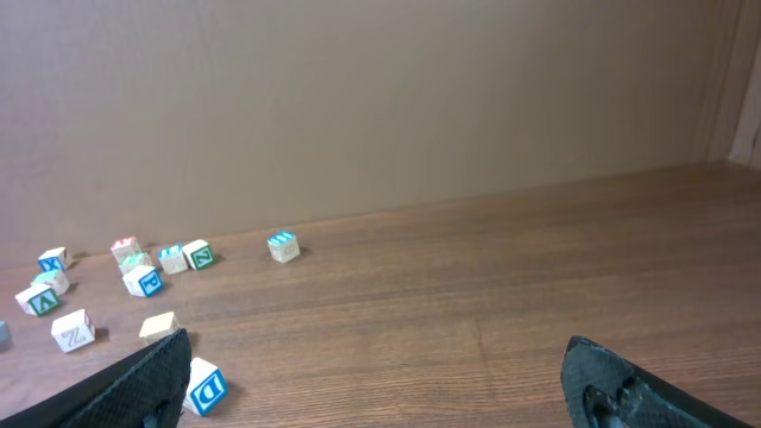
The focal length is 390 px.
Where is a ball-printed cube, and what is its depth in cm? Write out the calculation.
Pixel: (144, 283)
Endpoints: (136, 268), (150, 295)
Size in the image = √((150 - 136)² + (295 - 268)²) = 30 px
Physical size ≈ 4.0 cm
Distance = focal length × physical size / size in the image = 390 × 4.0 / 30 = 52.0 cm
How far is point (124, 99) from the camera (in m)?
0.56
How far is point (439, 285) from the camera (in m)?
0.43
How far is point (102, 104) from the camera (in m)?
0.56
